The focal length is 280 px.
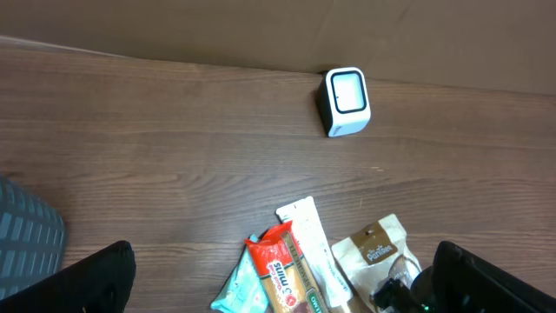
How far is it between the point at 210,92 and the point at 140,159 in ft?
0.647

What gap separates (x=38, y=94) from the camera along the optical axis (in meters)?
0.527

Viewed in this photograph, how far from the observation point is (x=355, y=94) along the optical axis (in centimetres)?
57.9

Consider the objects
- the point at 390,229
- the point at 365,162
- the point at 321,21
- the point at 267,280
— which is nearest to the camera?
the point at 267,280

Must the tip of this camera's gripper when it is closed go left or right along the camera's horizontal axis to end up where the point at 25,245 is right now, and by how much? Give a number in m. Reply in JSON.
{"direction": "left", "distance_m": 0.307}

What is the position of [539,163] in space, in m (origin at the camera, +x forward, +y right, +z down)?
(0.720, 0.670, 0.015)

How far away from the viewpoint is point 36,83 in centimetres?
53.3

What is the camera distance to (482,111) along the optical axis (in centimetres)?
74.2

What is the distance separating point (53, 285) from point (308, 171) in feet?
1.743

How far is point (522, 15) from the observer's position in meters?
0.528

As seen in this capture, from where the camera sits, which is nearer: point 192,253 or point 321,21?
point 192,253

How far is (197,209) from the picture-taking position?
512 millimetres

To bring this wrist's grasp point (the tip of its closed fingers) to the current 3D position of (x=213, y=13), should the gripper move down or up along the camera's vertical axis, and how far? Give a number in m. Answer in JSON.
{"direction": "up", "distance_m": 0.295}

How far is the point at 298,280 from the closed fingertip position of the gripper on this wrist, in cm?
40.1

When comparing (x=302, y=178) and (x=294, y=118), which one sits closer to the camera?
(x=302, y=178)

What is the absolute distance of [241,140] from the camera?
0.576 m

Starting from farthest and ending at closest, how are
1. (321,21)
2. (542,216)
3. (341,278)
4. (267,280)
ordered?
(542,216) > (321,21) > (341,278) > (267,280)

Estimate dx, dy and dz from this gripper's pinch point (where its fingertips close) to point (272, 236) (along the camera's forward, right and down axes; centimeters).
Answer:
(38.6, -1.2, 10.0)

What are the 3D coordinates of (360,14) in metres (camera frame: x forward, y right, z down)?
(0.520, 0.149, -0.265)

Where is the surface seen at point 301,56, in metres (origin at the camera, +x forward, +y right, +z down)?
(0.621, 0.048, -0.223)

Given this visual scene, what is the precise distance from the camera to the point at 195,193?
521 mm

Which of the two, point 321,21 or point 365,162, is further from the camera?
point 365,162

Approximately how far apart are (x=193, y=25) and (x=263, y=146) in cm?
26.8

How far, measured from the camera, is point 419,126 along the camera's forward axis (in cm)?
68.1

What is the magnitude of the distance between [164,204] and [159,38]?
1.082ft

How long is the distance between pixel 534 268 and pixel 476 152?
0.274 meters

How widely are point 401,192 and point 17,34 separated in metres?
0.837
